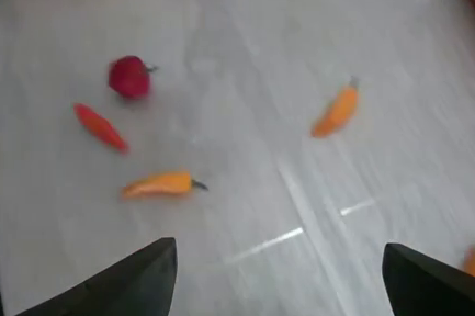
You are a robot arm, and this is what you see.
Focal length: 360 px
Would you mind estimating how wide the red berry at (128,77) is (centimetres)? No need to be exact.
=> 3 cm
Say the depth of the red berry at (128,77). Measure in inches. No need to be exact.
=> 11 in
